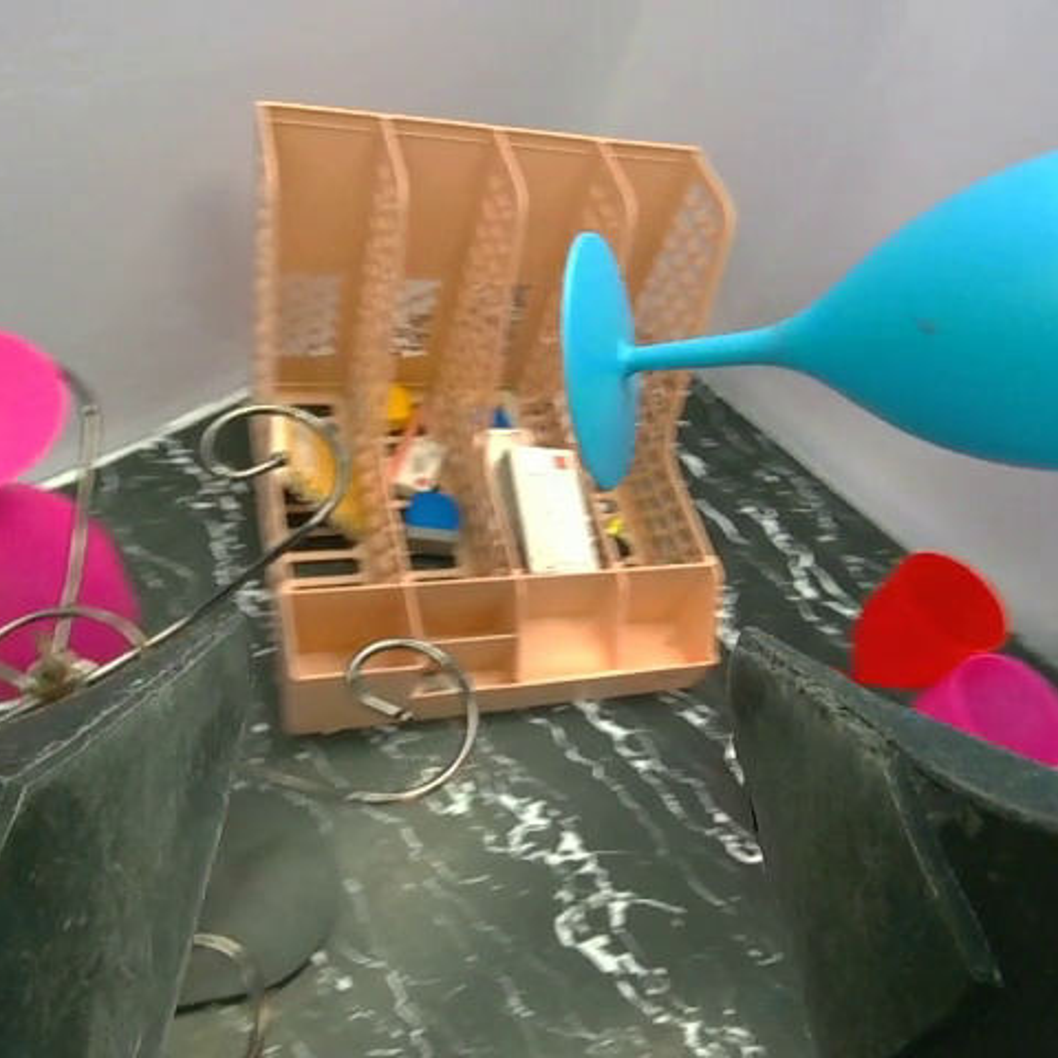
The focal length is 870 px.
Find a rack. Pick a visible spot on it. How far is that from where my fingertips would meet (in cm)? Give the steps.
Where the fingertips would meet: at (484, 644), depth ≈ 14.9 cm
Rack: at (358, 210), depth ≈ 63.2 cm
Ahead = object depth − fingertip depth = 63.2 − 14.9 = 48.3 cm
Right of the fingertips ≈ -9.9 cm
Down from the fingertips ≈ -25.7 cm
Distance = √(ahead² + right² + down²) = √(48.3² + (-9.9)² + (-25.7)²) = 55.6 cm
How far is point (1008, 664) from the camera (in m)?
0.578
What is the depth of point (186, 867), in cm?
11.9
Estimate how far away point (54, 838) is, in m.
0.084
